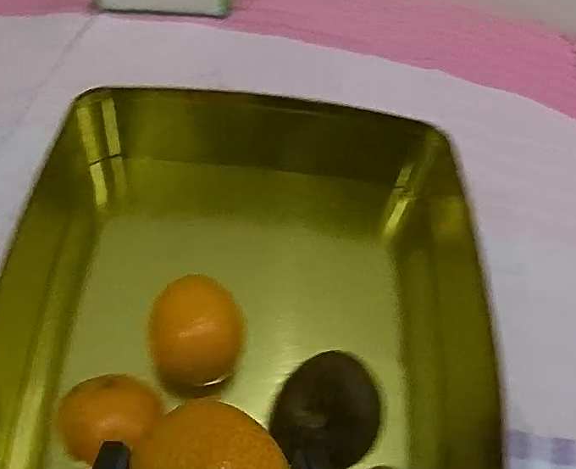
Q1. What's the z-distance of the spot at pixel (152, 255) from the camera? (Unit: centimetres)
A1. 22.6 centimetres

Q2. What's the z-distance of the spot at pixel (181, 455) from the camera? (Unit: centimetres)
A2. 9.3 centimetres

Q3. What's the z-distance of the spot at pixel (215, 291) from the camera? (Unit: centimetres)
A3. 18.7 centimetres

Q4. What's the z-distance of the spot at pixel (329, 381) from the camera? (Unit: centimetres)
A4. 17.6 centimetres

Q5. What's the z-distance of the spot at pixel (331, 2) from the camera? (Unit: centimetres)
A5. 39.0 centimetres

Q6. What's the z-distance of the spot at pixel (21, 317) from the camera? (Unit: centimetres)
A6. 17.5 centimetres

